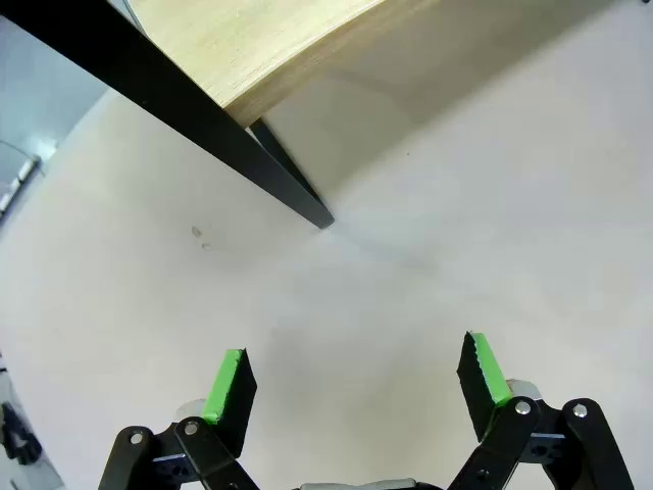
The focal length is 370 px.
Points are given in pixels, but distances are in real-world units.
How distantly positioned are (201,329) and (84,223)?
6.05 inches

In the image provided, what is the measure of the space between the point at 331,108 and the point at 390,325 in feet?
0.510

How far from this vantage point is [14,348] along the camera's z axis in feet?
0.951

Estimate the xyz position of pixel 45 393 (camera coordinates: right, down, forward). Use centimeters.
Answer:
(-28.6, 14.5, 27.7)

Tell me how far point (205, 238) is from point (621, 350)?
32.0 centimetres

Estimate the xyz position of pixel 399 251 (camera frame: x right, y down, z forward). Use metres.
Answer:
(0.047, 0.001, 0.236)

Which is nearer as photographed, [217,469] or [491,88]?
[217,469]

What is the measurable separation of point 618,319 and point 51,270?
0.483 metres

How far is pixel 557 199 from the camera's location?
0.723 feet

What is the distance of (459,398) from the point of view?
0.220 m

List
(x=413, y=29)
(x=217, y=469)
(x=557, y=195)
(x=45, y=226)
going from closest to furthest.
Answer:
(x=217, y=469) → (x=557, y=195) → (x=413, y=29) → (x=45, y=226)

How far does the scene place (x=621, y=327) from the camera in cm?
20.3

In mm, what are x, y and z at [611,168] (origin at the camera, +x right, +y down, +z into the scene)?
(214, -61, 214)

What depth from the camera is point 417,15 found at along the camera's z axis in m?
0.248

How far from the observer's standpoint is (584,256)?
0.701ft

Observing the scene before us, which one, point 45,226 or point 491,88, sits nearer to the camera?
point 491,88

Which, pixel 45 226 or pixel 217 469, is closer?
pixel 217 469

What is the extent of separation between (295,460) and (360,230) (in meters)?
0.169

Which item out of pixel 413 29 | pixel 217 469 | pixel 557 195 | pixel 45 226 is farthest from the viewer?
pixel 45 226

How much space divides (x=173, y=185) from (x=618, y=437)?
40.3cm

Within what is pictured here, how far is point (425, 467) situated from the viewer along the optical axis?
0.717 feet

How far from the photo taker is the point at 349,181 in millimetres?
245

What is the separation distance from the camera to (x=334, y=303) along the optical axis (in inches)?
9.43
